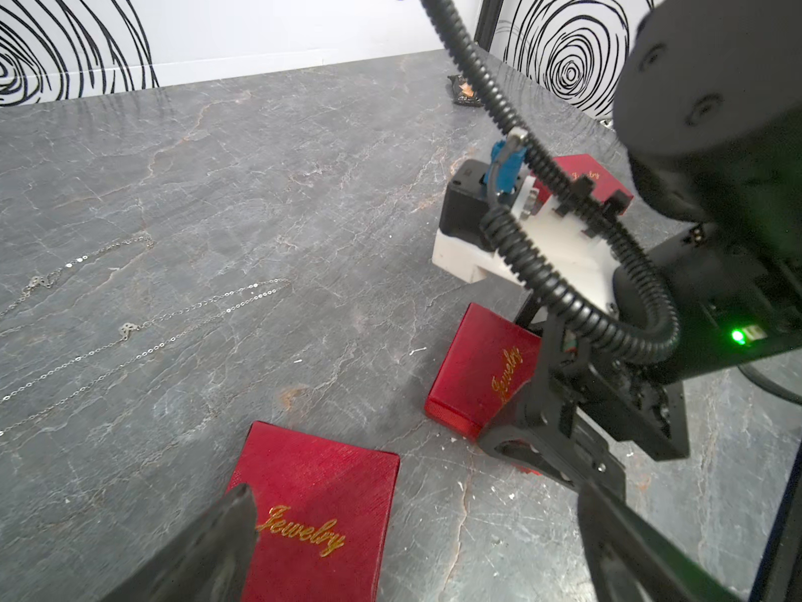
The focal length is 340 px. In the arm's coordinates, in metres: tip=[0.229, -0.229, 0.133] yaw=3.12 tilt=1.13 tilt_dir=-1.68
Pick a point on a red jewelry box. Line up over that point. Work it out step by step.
Red jewelry box: at (323, 485)
Spot straight below the gripper: (379, 532)
Offset right in the picture ≈ -0.030 m
Offset up in the picture ≈ 0.018 m
Picture right, in the arm's axes = (cos(yaw), sin(yaw)) = (cos(3.12), sin(3.12)) = (-1.000, 0.022)
Picture up, in the arm's axes = (-sin(yaw), cos(yaw)) = (-0.022, -1.000)
Move = offset right · picture right + offset up · picture up = -0.030 · (-1.000, 0.022) + 0.018 · (-0.022, -1.000) = (0.030, -0.019) m
Target = tip + move = (0.229, -0.229) + (0.030, -0.019) = (0.259, -0.248) m
Distance to move = √(0.030² + (-0.019)²) = 0.036 m
Lined up already (within 0.02 m)? 0.036 ≥ 0.02, so no
